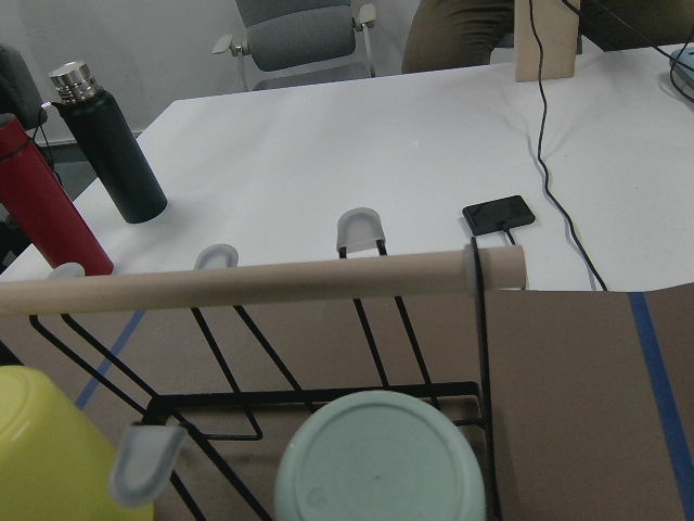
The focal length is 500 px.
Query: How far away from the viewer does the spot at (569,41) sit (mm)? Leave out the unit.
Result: 815
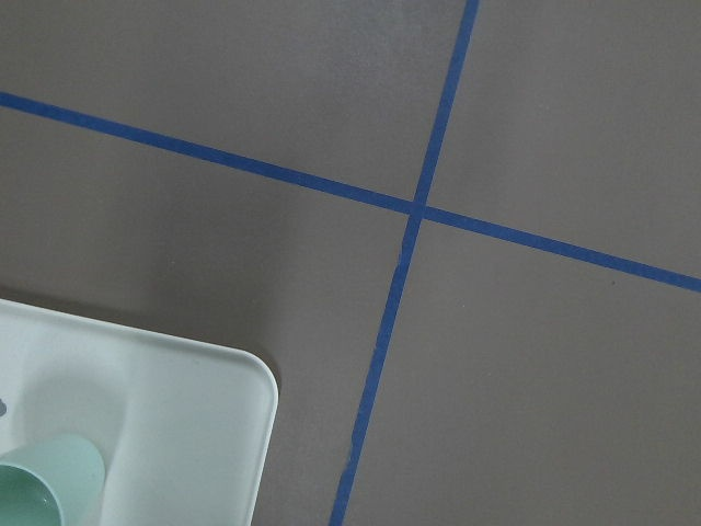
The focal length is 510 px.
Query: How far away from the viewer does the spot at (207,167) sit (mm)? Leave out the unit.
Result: 378
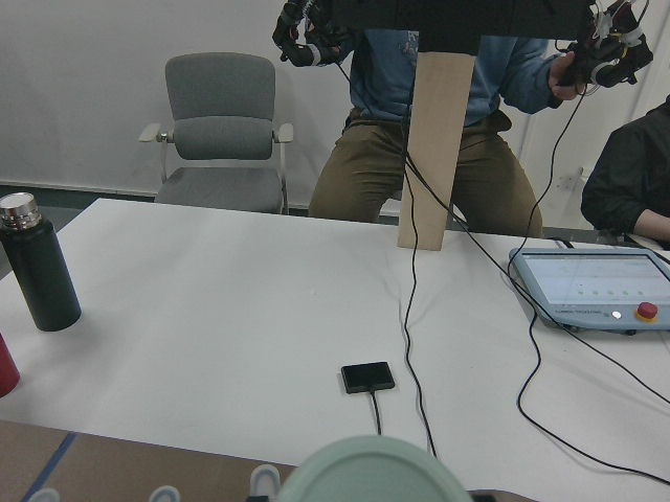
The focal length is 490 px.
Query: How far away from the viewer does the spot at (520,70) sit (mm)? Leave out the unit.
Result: 1137
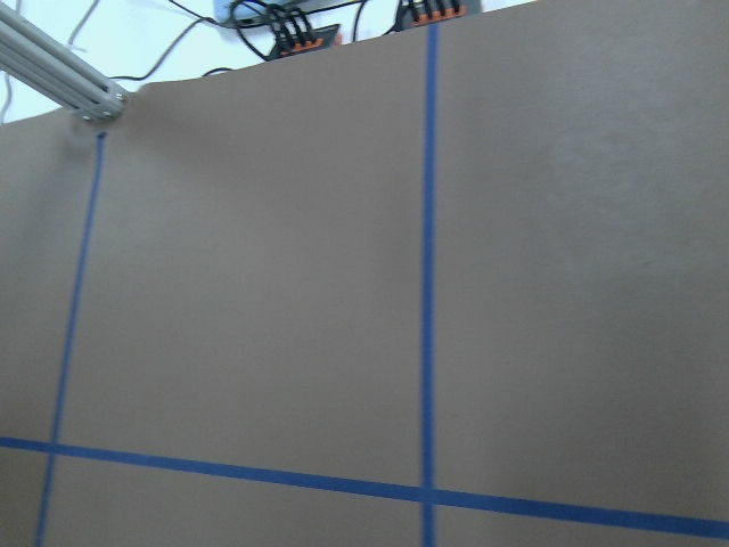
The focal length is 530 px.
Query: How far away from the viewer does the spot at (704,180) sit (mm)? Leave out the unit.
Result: 360
